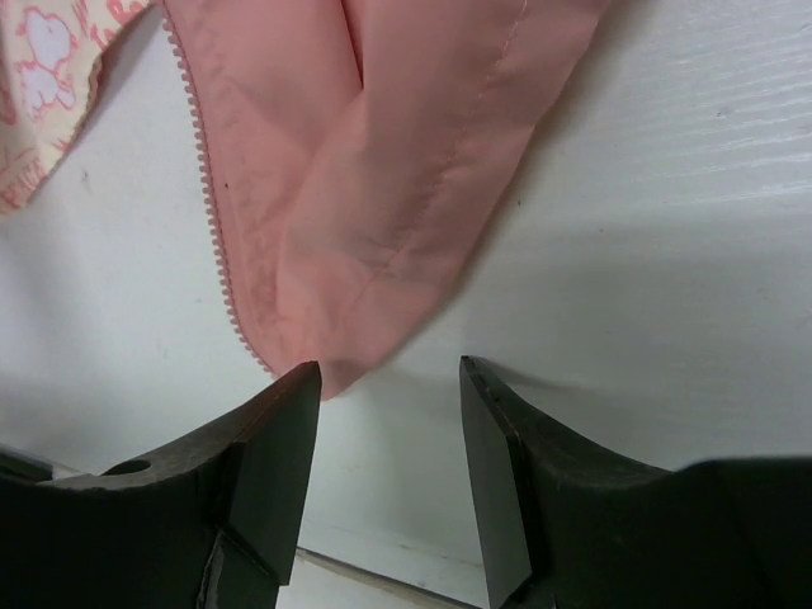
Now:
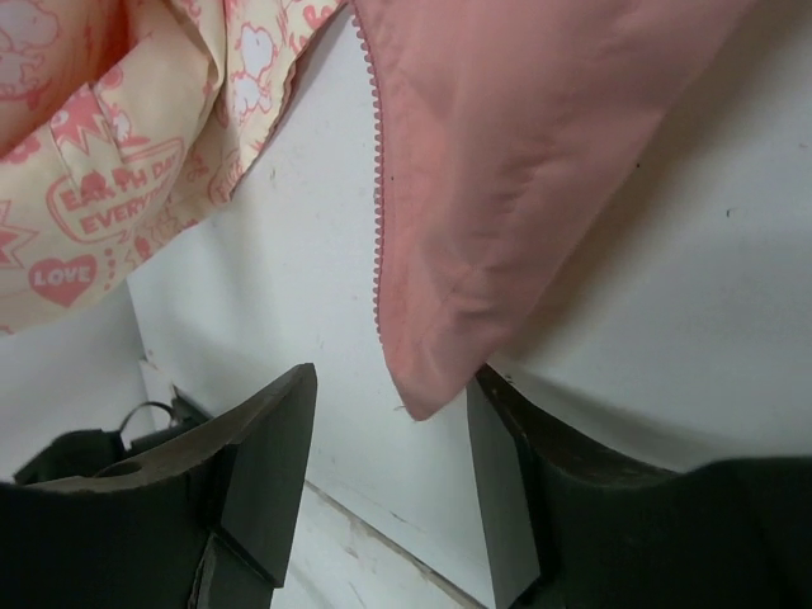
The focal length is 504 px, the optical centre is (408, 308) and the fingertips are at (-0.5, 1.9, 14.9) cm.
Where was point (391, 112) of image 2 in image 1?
[217, 119]
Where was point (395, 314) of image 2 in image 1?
[253, 312]
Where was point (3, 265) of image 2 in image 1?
out of view
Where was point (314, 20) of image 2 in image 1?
[121, 14]
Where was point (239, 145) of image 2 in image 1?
[36, 143]
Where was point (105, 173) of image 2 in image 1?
out of view
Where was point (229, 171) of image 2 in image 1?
[24, 173]
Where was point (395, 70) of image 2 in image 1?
[219, 77]
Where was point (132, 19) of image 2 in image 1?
out of view
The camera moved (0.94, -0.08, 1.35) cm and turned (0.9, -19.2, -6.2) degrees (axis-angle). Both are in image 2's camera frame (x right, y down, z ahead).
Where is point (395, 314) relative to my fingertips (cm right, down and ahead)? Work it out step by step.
In image 1: (253, 312)
Lens distortion: small
With the camera's turn undone = (253, 312) rotated by (-0.9, 19.2, 6.2) degrees = (426, 313)
Parallax in x = 426 - 395 = 31 px
Pixels from centre = 426 - 408 = 18 px
Depth = (focal length · move right - pixels from centre · move ahead) / parallax = (504 · 0.94 - 18 · 1.35) / 31 = (473.76 - 24.3) / 31 = 449.46 / 31 = 14.5 cm
Right of the camera = (x - centre x) · depth / focal length = (395 - 408) · 14.5 / 504 = -0.4 cm
Down from the camera = (y - centre y) · depth / focal length = (314 - 308) · 14.5 / 504 = 0.2 cm
From the fingertips = (right, down, depth) - fingertips = (-0.4, 0.2, 14.5) - (-0.5, 1.9, 14.9) = (0.1, -1.7, -0.4) cm
Between the fingers? maybe
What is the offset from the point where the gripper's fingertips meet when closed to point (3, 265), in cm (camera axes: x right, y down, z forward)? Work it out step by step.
In image 1: out of view, so can't triangulate
Depth ≈ 21.4 cm
Right of the camera ≈ -17.5 cm
Down from the camera ≈ -1.8 cm
From the fingertips = (right, down, depth) - fingertips = (-17.5, -1.8, 21.4) - (-0.5, 1.9, 14.9) = (-17.0, -3.7, 6.5) cm
Between the fingers? no
